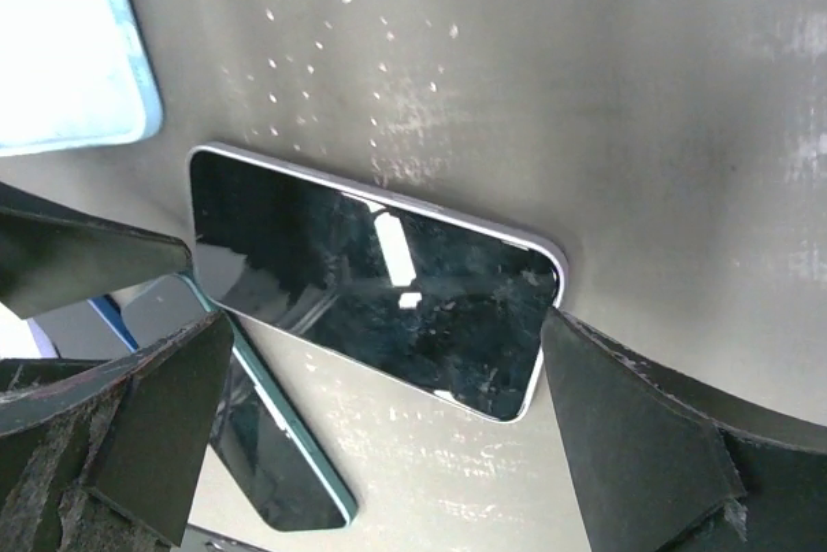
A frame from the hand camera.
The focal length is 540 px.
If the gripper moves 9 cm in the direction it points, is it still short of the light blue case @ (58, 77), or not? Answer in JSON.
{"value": true}
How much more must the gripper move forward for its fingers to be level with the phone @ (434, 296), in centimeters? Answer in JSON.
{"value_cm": 2.3}
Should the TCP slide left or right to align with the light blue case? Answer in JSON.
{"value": "left"}
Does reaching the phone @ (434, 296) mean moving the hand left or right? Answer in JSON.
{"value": "right"}
